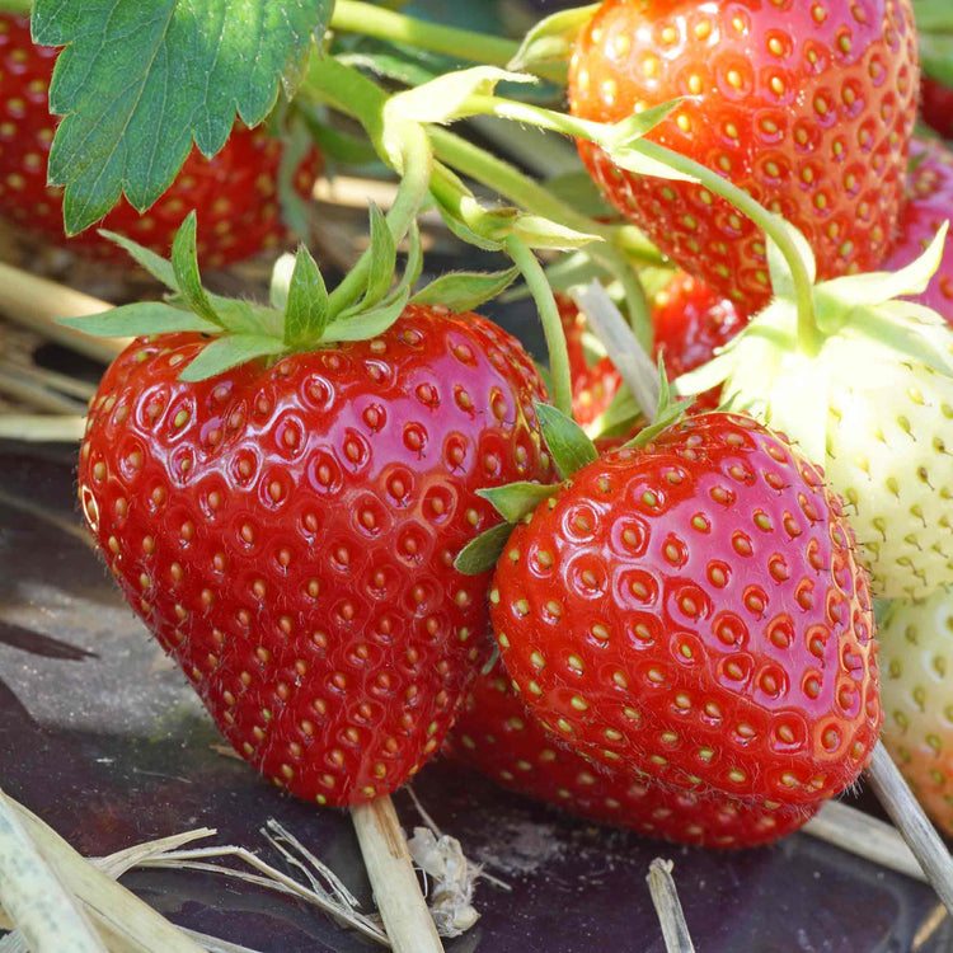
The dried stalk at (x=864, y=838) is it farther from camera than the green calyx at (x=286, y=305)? yes
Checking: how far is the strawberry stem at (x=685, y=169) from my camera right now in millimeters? 166 millimetres
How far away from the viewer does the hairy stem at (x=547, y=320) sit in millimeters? 167 millimetres
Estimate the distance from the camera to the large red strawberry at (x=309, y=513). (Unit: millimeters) 158 millimetres
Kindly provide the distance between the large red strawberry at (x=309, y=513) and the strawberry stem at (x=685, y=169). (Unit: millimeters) 43 millimetres
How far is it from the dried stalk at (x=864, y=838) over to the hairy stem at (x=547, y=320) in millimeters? 60 millimetres
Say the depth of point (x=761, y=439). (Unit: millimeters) 161 millimetres
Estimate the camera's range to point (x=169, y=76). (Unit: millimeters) 167 millimetres
